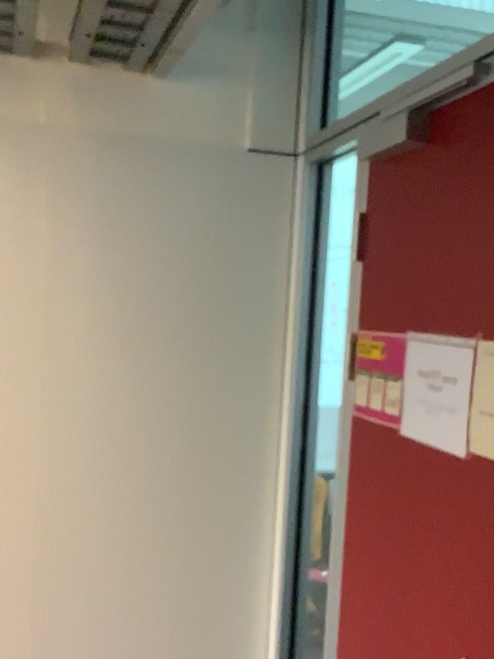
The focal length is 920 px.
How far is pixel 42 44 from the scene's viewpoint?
2403 mm

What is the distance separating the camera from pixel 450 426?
180 cm

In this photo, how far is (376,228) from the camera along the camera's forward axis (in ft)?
7.21

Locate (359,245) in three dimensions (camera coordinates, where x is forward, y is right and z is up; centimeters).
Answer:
(228, 28, 20)

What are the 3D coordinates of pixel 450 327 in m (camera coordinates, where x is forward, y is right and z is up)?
(1.82, 0.40, 0.00)

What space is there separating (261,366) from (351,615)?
90 centimetres

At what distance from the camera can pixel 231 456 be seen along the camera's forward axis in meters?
2.87

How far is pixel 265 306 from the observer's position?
2.89m

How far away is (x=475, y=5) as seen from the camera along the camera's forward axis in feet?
12.5

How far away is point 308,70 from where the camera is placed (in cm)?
286

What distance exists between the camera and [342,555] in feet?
7.70

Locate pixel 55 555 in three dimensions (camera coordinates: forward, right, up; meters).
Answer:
(2.74, -0.57, -0.67)

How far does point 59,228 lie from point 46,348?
1.15 ft

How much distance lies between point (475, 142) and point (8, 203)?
143 centimetres

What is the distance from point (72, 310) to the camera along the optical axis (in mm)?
2737

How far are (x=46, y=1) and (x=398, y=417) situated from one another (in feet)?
4.55
